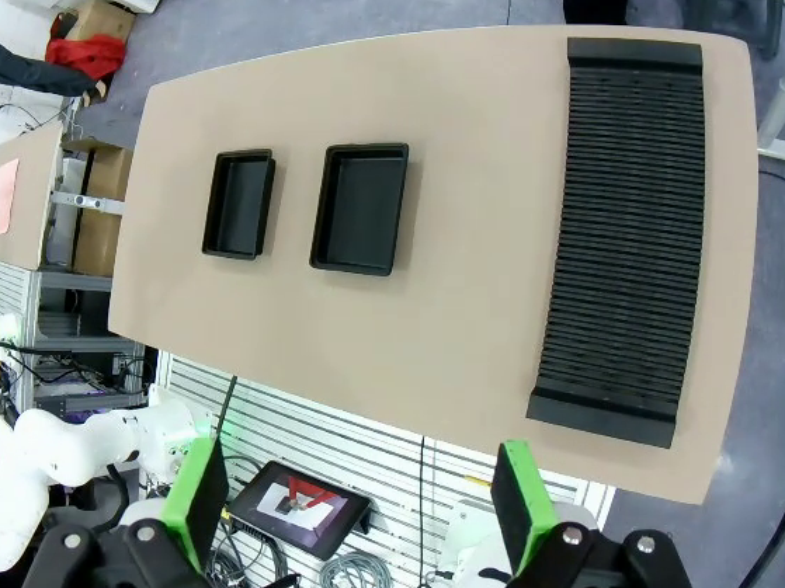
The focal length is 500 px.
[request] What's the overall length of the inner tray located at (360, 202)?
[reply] about 19.0 centimeters
